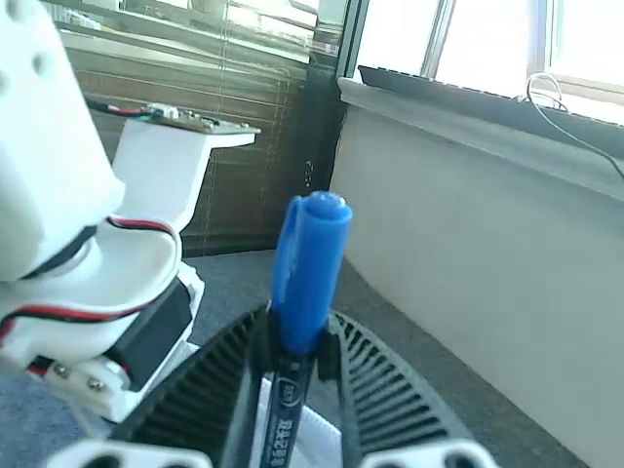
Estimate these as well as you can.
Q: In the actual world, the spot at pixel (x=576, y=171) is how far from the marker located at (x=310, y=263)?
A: around 364 mm
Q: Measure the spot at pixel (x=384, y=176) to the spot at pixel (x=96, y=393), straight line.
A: around 536 mm
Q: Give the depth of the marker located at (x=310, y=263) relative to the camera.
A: around 103 mm
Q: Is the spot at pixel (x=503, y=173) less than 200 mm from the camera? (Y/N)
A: N
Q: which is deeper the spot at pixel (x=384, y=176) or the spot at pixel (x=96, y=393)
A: the spot at pixel (x=384, y=176)
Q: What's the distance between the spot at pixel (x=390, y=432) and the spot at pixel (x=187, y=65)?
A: around 599 mm
